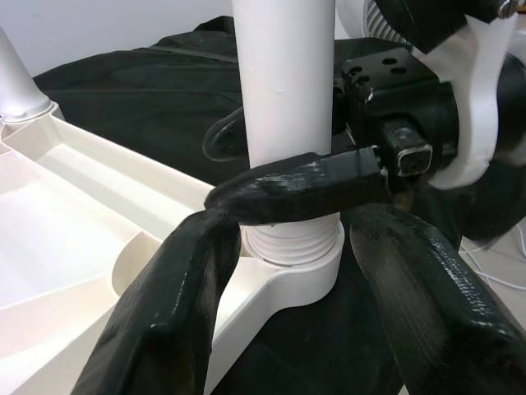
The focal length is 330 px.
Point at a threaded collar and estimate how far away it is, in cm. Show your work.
Position in the image: (292, 242)
Edges: (246, 249), (337, 236)
Size in the image = √((337 - 246)² + (249 - 236)²) = 92 px
True size ≈ 4.9 cm
Distance = focal length × true size / size in the image = 330 × 4.9 / 92 = 17.6 cm
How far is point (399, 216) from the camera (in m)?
0.08
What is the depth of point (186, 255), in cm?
6.8
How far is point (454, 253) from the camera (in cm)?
6.9
